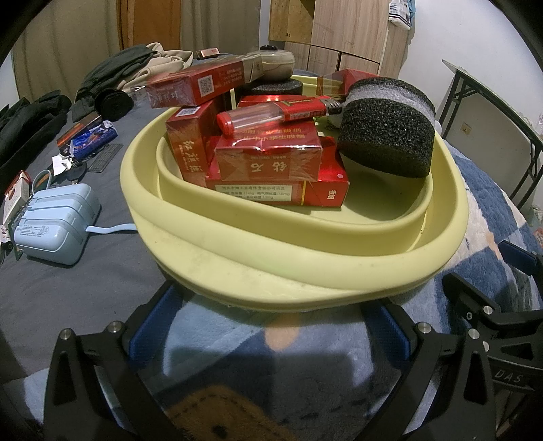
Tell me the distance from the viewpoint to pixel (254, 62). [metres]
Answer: 0.13 metres
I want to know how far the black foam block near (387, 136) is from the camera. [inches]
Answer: 3 inches
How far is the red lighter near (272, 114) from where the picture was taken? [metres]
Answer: 0.10 metres
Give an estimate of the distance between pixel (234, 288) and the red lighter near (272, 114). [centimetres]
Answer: 9 centimetres
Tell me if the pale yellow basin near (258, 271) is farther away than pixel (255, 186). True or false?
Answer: False
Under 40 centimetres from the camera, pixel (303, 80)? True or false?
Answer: True
